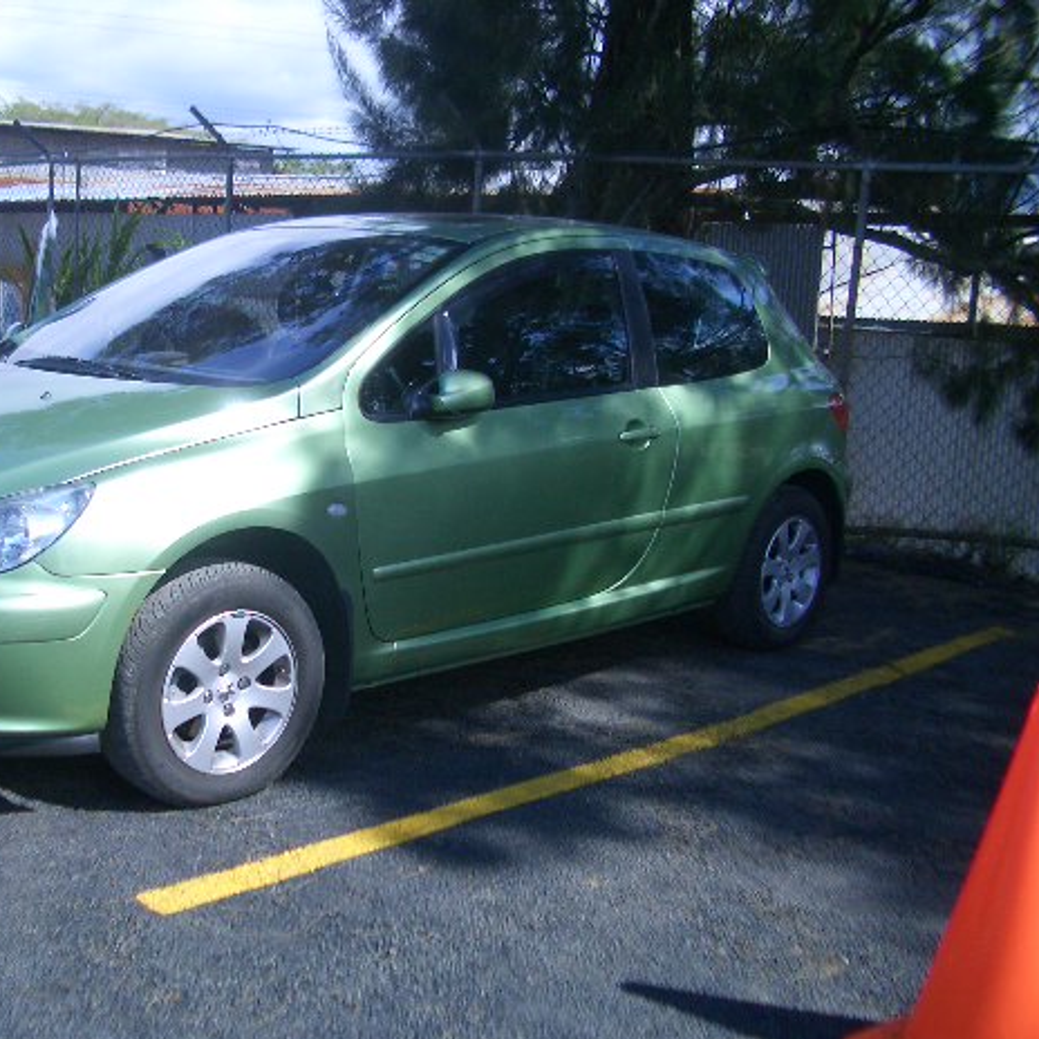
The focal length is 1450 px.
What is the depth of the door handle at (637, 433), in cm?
444.4
